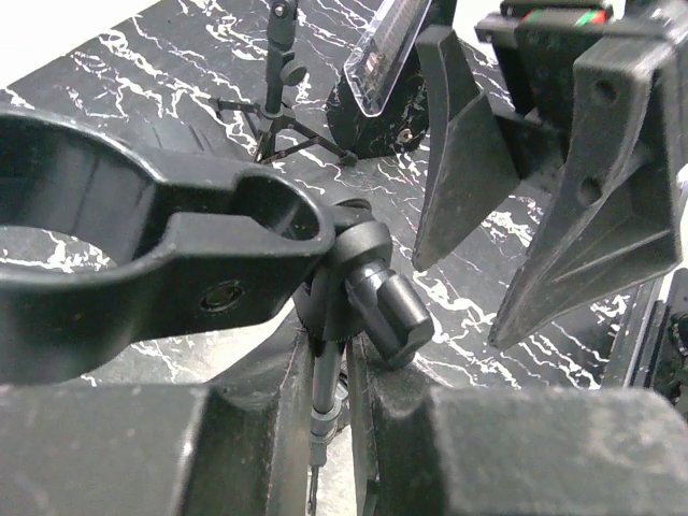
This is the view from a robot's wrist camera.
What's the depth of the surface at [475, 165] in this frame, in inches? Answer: 9 in
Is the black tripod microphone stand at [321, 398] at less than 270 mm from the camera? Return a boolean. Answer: true
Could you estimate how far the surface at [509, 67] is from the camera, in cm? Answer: 19 cm
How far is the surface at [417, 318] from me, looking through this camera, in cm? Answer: 8 cm
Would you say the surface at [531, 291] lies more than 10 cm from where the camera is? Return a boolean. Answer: true
